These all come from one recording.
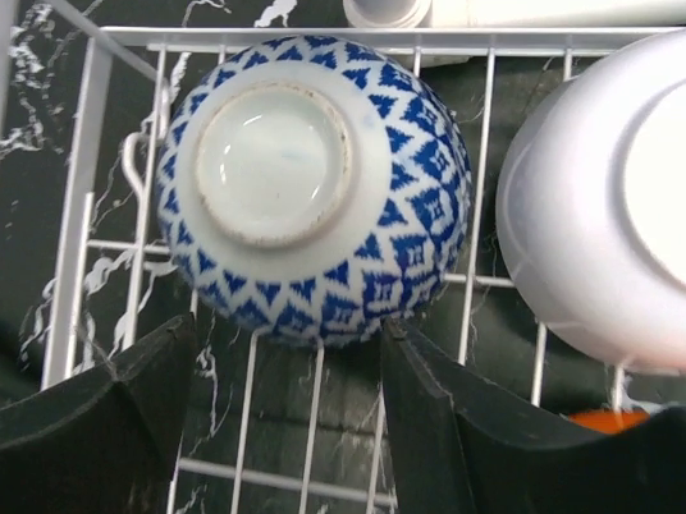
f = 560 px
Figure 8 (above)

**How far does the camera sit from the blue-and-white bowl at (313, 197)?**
15.6 cm

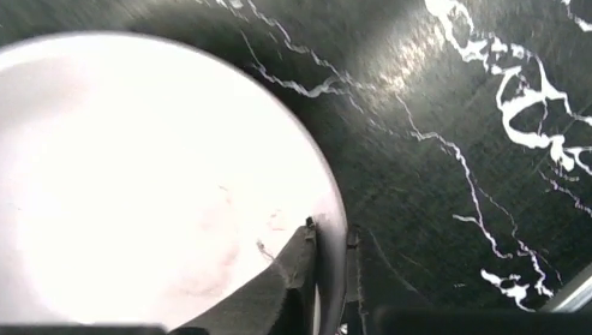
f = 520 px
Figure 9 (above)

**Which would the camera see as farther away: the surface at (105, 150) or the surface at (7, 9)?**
the surface at (7, 9)

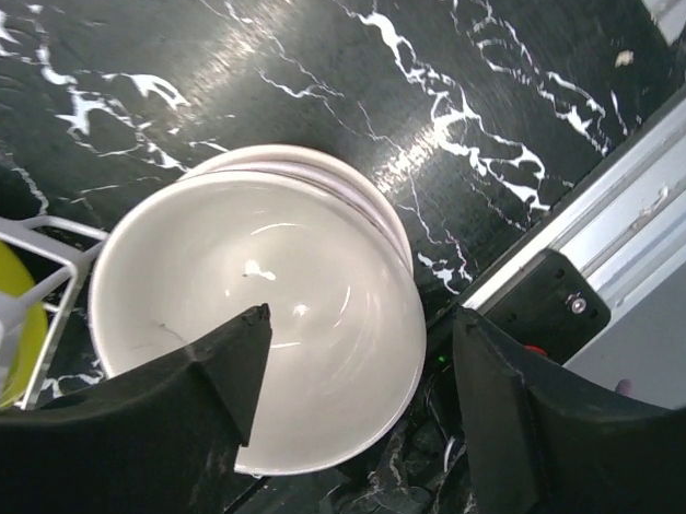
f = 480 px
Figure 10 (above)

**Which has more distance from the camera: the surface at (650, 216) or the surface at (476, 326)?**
the surface at (650, 216)

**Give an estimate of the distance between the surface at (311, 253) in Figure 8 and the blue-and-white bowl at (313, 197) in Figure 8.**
1.7 cm

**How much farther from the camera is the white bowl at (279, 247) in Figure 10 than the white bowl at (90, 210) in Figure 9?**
4.1 cm

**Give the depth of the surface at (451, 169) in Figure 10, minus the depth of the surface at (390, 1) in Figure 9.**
8.0 cm

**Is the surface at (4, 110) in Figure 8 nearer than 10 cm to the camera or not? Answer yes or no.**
no

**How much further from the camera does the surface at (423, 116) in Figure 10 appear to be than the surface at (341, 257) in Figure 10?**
4.9 cm

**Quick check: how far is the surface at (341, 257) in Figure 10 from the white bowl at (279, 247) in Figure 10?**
3.0 cm

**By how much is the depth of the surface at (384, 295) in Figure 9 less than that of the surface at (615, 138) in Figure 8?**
6.2 cm

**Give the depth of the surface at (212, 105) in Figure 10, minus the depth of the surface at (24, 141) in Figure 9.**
9.1 cm

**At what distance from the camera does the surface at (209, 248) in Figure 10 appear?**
20.1 cm

